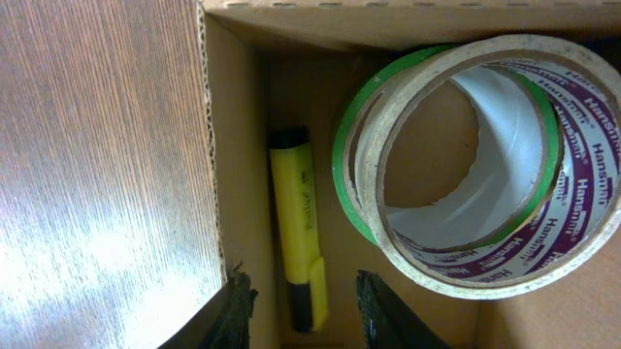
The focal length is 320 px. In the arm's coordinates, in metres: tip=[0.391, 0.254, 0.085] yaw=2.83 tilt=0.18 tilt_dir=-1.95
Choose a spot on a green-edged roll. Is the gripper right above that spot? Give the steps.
Green-edged roll: pixel (342, 166)
Where the gripper would land: (306, 202)
Error right in the image ≈ 0.016 m
Error up in the image ≈ 0.026 m
Image right, in the arm's axes = (cos(yaw), sin(yaw)) = (cos(2.83), sin(2.83)) = (-0.952, 0.307)
Image up, in the arm's axes = (-sin(yaw), cos(yaw)) = (-0.307, -0.952)
Move = error right · image right + error up · image up = 0.016 · (-0.952, 0.307) + 0.026 · (-0.307, -0.952) = (-0.023, -0.020) m
Goal = tip + move = (0.391, 0.254) + (-0.023, -0.020) = (0.368, 0.234) m
Length of the move = √((-0.023)² + (-0.020)²) = 0.030 m
Lined up (within 0.02 m)? 0.030 ≥ 0.02, so no
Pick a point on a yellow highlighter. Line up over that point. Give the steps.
Yellow highlighter: pixel (298, 223)
Where the gripper would land: (306, 202)
Error right in the image ≈ -0.004 m
Error up in the image ≈ -0.011 m
Image right, in the arm's axes = (cos(yaw), sin(yaw)) = (cos(2.83), sin(2.83)) = (-0.952, 0.307)
Image up, in the arm's axes = (-sin(yaw), cos(yaw)) = (-0.307, -0.952)
Move = error right · image right + error up · image up = -0.004 · (-0.952, 0.307) + (-0.011) · (-0.307, -0.952) = (0.007, 0.009) m
Goal = tip + move = (0.391, 0.254) + (0.007, 0.009) = (0.398, 0.263) m
Length of the move = √(0.007² + 0.009²) = 0.011 m
Lined up already (within 0.02 m)? 0.011 < 0.02, so yes
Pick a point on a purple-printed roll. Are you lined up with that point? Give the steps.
Purple-printed roll: pixel (582, 166)
Where the gripper would land: (306, 202)
Error right in the image ≈ 0.103 m
Error up in the image ≈ 0.032 m
Image right, in the arm's axes = (cos(yaw), sin(yaw)) = (cos(2.83), sin(2.83)) = (-0.952, 0.307)
Image up, in the arm's axes = (-sin(yaw), cos(yaw)) = (-0.307, -0.952)
Move = error right · image right + error up · image up = 0.103 · (-0.952, 0.307) + 0.032 · (-0.307, -0.952) = (-0.108, 0.001) m
Goal = tip + move = (0.391, 0.254) + (-0.108, 0.001) = (0.283, 0.255) m
Length of the move = √((-0.108)² + 0.001²) = 0.108 m
Lined up (within 0.02 m)? 0.108 ≥ 0.02, so no
